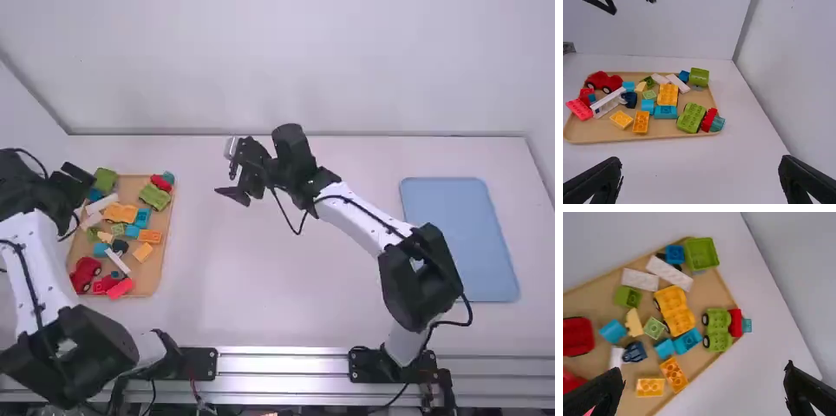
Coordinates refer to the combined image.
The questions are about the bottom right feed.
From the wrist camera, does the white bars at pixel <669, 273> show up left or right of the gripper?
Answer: left
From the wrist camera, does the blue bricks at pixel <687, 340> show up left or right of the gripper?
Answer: left
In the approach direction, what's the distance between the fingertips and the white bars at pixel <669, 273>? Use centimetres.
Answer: 27.5 centimetres
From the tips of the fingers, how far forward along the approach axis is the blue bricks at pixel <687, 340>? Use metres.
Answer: 0.214 metres
